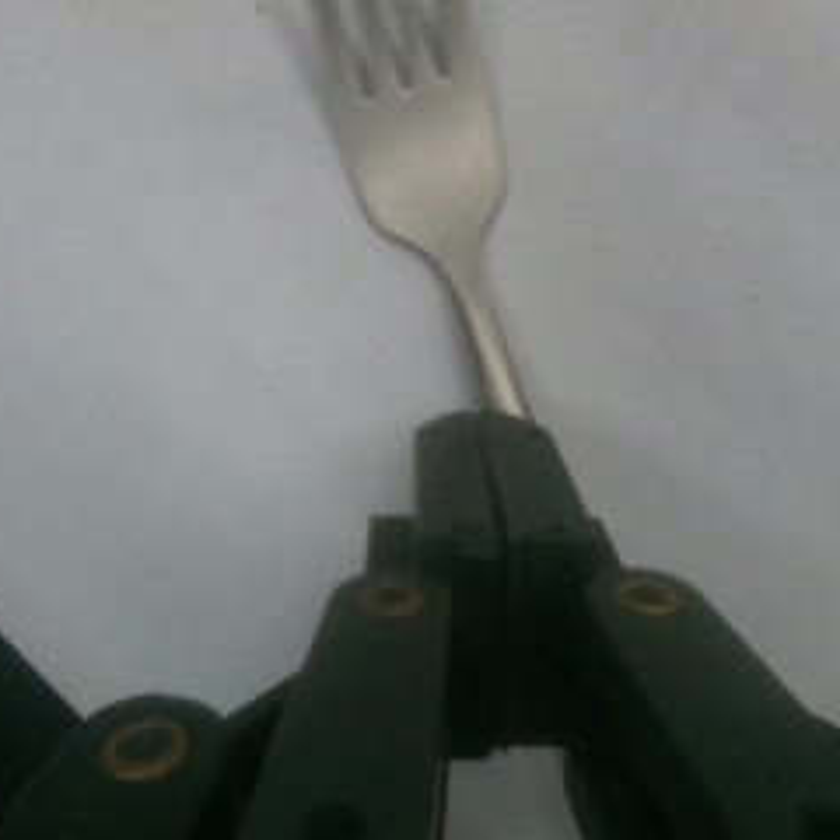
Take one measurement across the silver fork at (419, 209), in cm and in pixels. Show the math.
True size ≈ 2.1 cm
Edge pixels: (372, 220), (506, 190)
Size in pixels = √((506 − 372)² + (220 − 190)²) = 137 px
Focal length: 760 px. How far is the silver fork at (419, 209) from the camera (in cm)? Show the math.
Distance from the camera = focal length × true size / size in pixels = 760 × 2.1 / 137 = 11.6 cm
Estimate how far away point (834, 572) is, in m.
0.110
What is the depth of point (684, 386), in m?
0.114
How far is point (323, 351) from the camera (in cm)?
11.6
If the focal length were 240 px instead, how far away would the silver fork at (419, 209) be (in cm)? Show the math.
Distance from the camera = focal length × true size / size in pixels = 240 × 2.1 / 137 = 3.7 cm
